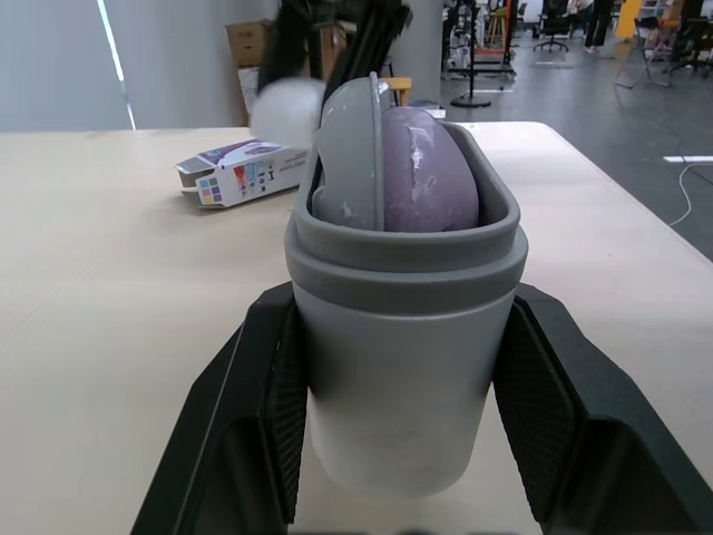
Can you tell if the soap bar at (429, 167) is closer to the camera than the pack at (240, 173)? yes
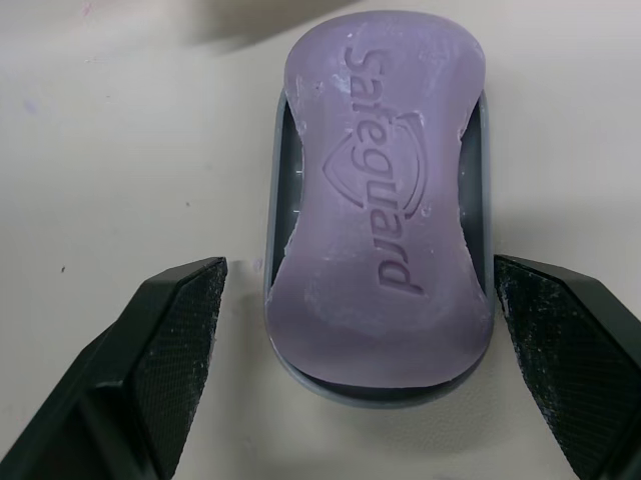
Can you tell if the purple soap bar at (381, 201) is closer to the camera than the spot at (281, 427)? yes
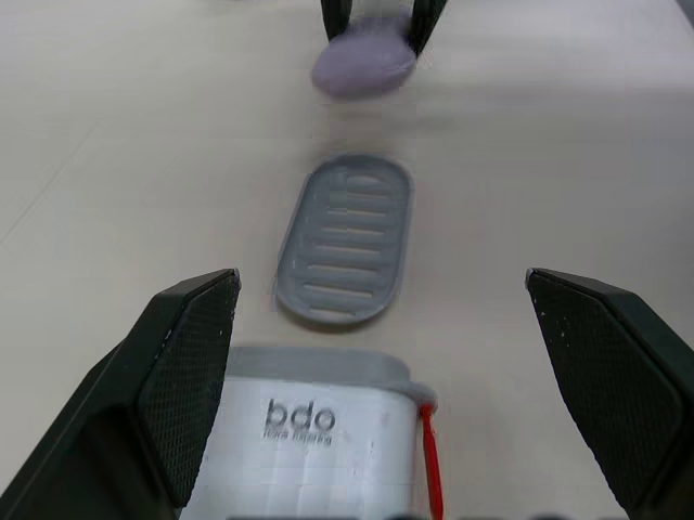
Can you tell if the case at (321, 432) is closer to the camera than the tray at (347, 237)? yes
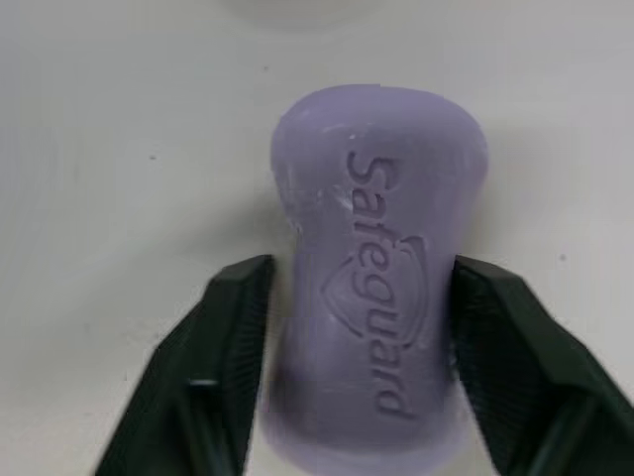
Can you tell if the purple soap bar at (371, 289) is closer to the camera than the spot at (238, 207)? yes
